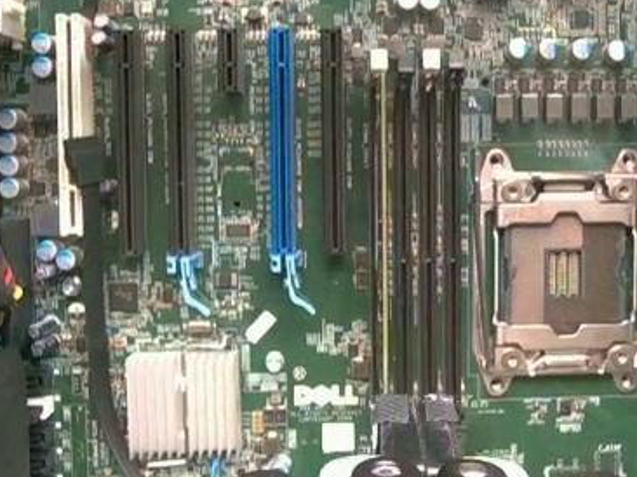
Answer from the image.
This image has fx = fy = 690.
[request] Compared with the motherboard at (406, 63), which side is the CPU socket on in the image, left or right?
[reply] Right
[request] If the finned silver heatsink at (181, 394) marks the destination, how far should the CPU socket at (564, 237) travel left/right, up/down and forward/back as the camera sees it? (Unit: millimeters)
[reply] Left by 156 mm, down by 62 mm, back by 10 mm
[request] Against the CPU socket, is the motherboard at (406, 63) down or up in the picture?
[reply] Up
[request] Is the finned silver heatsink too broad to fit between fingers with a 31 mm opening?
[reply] Yes
